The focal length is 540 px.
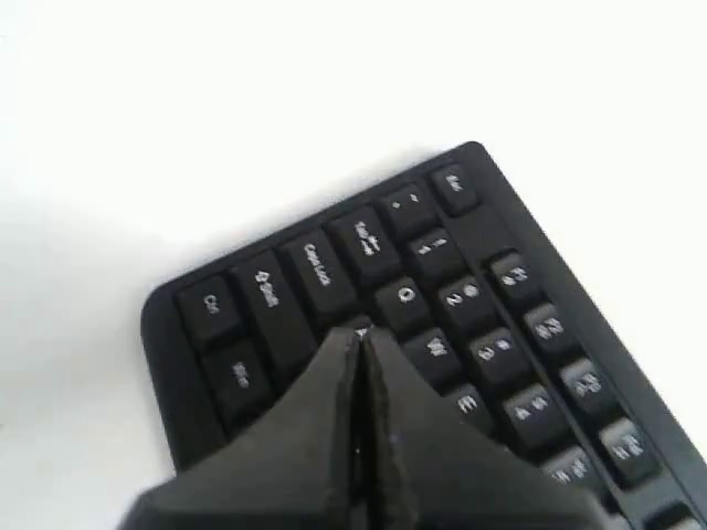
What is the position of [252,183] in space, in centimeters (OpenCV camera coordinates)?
(-3.9, -2.3, 21.1)

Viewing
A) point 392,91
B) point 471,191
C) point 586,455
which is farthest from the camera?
point 392,91

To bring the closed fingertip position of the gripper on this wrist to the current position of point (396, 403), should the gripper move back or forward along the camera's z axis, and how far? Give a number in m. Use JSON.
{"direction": "back", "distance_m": 0.038}

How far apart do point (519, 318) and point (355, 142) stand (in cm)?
9.3

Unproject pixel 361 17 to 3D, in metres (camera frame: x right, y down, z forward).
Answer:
(0.004, -0.100, 0.241)

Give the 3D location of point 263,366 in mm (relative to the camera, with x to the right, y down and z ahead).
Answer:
(-28, 38, 171)

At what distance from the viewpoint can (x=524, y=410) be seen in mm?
162

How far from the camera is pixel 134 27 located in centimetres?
24.0

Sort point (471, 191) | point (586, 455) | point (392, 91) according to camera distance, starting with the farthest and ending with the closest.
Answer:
point (392, 91) → point (471, 191) → point (586, 455)

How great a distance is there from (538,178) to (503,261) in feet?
0.156

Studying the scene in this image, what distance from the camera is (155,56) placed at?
234 millimetres

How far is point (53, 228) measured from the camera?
0.205 meters

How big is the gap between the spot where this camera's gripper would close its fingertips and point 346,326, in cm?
5.4

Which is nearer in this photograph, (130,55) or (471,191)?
(471,191)

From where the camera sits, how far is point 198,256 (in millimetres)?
200

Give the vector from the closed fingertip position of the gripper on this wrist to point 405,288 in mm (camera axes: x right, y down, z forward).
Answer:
(16, -19, 58)

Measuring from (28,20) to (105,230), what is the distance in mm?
113

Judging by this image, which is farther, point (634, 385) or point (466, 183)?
point (466, 183)

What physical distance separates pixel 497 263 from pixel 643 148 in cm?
8.5

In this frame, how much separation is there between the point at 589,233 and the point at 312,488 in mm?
172

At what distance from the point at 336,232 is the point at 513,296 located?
62 mm

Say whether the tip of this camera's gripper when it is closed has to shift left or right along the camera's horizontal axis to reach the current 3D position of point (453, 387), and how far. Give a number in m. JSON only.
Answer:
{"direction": "right", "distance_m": 0.029}

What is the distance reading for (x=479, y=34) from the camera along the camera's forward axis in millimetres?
236

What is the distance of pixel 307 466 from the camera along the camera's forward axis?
63 mm

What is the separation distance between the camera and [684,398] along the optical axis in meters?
0.177

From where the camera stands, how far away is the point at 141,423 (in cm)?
17.8

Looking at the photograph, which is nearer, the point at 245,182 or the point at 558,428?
the point at 558,428
